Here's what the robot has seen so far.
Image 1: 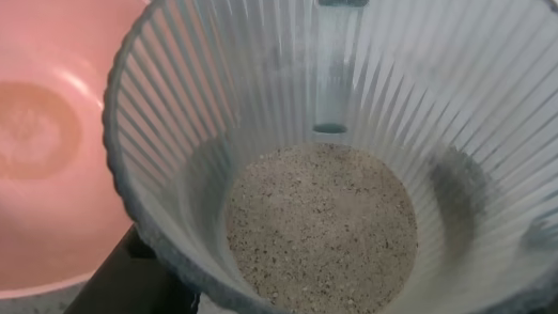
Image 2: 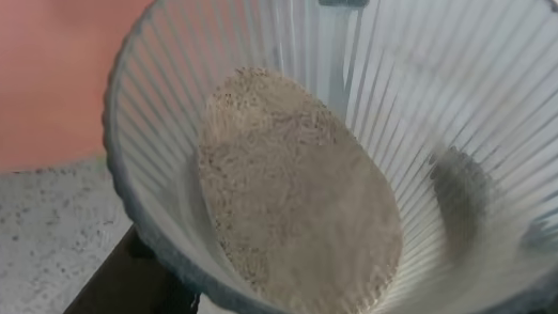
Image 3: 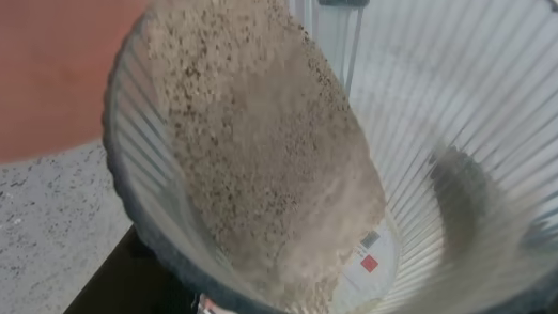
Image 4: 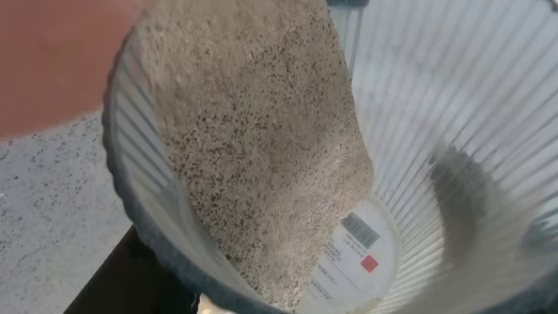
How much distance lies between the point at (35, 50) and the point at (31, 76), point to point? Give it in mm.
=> 9
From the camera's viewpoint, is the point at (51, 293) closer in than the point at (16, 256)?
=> No
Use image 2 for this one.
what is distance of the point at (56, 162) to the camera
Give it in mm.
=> 108
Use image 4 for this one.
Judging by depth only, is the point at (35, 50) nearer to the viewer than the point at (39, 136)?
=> Yes
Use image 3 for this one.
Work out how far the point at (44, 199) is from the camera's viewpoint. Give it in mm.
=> 226
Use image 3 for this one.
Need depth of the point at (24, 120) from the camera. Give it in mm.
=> 103
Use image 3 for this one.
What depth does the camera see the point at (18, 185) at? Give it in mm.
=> 203
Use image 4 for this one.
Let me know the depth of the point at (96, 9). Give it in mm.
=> 120
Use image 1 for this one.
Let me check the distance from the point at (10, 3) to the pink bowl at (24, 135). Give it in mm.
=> 65
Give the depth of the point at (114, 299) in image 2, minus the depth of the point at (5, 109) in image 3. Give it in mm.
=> -30
